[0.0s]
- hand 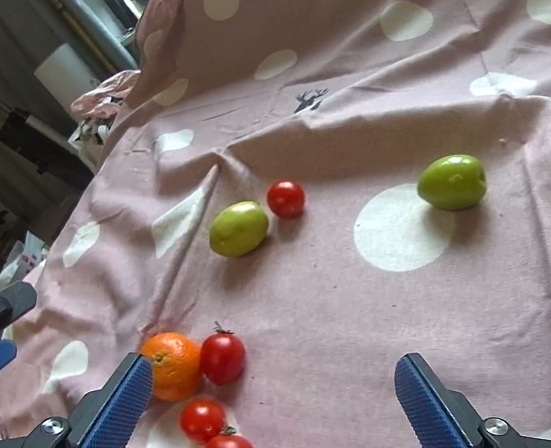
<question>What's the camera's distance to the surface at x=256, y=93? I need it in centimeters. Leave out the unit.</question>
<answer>42.8</answer>
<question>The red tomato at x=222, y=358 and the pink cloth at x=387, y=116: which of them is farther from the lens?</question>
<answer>pink cloth</answer>
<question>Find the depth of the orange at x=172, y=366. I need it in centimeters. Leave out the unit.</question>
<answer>17.9</answer>
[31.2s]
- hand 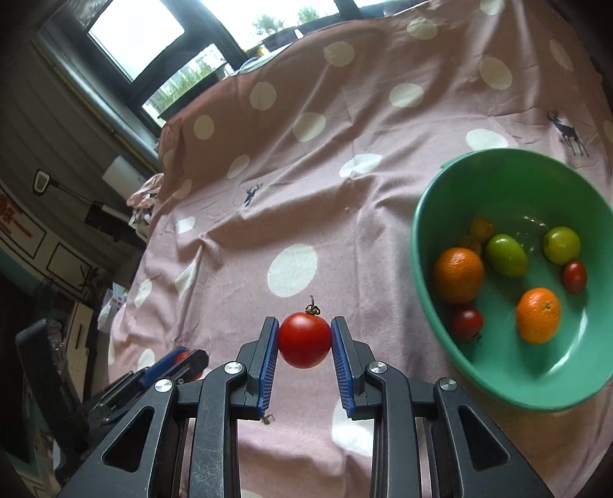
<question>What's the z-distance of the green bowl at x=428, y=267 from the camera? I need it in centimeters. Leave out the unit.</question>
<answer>16.0</answer>
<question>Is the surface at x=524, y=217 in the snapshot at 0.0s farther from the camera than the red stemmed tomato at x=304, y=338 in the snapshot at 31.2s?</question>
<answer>yes</answer>
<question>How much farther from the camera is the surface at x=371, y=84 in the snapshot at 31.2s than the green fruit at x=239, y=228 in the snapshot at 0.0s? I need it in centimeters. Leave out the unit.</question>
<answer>11.0</answer>
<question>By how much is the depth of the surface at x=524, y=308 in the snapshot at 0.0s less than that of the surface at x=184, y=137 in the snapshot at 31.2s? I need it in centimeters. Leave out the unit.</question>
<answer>40.0</answer>
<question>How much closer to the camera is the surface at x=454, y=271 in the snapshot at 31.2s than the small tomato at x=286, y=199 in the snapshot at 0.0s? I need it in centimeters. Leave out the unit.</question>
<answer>10.0</answer>
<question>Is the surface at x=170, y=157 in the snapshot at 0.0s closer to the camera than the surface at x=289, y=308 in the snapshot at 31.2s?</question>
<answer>no</answer>
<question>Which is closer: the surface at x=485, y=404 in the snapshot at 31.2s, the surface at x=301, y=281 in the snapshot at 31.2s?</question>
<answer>surface at x=485, y=404 in the snapshot at 31.2s</answer>
